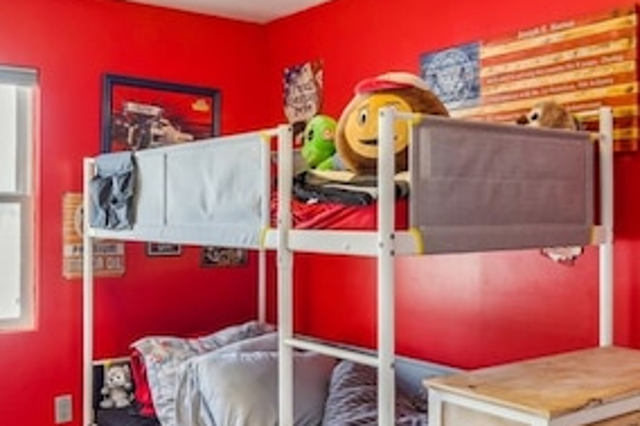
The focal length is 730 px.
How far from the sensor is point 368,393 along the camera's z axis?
2609 mm

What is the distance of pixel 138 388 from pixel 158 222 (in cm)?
101

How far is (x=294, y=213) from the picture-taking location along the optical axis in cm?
221

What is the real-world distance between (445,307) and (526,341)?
0.41 m

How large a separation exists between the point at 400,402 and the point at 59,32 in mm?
2333

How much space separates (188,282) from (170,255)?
0.18 metres

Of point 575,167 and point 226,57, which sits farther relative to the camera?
point 226,57

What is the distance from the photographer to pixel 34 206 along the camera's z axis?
3.39m

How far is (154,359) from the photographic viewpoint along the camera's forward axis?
3.26 meters

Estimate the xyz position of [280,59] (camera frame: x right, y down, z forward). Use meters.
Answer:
(-0.23, -0.85, 4.15)

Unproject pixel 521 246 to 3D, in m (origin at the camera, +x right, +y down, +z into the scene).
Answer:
(0.58, 0.10, 2.16)

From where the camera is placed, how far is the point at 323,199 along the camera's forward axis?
2.17 m

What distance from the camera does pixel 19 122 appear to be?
342cm

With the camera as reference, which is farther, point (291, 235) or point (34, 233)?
point (34, 233)

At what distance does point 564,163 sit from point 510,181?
11.6 inches

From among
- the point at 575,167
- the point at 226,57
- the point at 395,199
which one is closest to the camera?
the point at 395,199

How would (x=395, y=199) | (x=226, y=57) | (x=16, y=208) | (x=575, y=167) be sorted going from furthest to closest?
1. (x=226, y=57)
2. (x=16, y=208)
3. (x=575, y=167)
4. (x=395, y=199)

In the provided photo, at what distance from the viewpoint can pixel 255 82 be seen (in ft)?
13.9

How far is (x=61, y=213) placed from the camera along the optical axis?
346cm

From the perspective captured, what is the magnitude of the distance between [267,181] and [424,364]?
1272 mm

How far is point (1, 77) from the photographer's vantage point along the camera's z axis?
130 inches

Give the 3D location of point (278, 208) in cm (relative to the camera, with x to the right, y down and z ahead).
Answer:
(-13, -1, 220)

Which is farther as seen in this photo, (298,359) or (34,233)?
(34,233)
